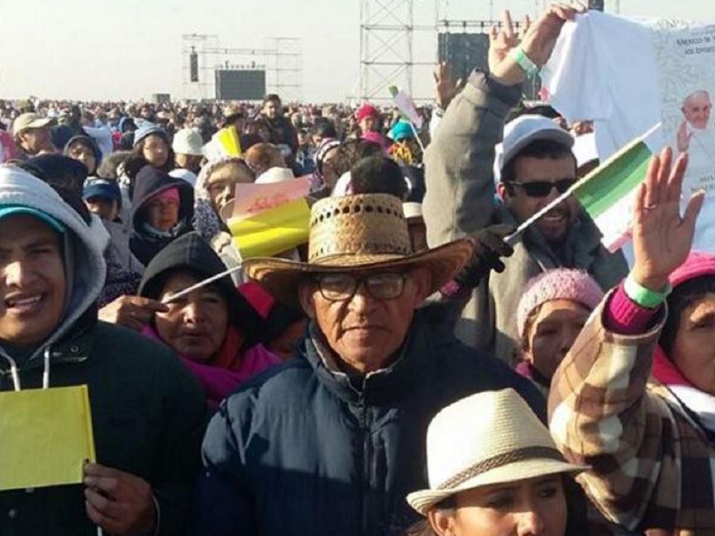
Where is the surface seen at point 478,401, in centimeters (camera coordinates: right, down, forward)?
(25, 28, 240)

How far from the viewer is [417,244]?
4.33 metres

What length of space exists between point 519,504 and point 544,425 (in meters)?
0.38

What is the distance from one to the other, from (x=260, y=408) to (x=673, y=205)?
1.07 m

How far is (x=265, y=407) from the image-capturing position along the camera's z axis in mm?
2750

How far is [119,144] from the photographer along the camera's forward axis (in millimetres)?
16956

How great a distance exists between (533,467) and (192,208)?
4.40m

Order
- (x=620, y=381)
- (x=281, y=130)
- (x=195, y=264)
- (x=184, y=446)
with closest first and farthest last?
(x=620, y=381), (x=184, y=446), (x=195, y=264), (x=281, y=130)

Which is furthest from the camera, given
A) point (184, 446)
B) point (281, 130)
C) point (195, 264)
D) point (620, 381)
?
point (281, 130)

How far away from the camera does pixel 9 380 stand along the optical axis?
8.56ft

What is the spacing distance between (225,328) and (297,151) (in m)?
11.1

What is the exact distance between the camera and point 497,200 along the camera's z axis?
13.9 feet

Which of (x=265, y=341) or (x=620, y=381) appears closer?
(x=620, y=381)

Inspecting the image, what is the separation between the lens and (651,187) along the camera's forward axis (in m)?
2.38

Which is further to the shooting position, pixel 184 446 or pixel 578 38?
pixel 578 38

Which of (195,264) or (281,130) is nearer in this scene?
(195,264)

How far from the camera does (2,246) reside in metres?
2.62

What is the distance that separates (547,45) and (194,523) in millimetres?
2157

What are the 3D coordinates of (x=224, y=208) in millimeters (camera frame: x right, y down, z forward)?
(-648, -291, 5593)

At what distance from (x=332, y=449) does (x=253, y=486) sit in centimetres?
22

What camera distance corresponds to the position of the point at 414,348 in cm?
273

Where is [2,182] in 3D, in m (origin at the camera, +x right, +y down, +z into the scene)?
(-0.82, -0.20, 2.62)

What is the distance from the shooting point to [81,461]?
8.36 ft
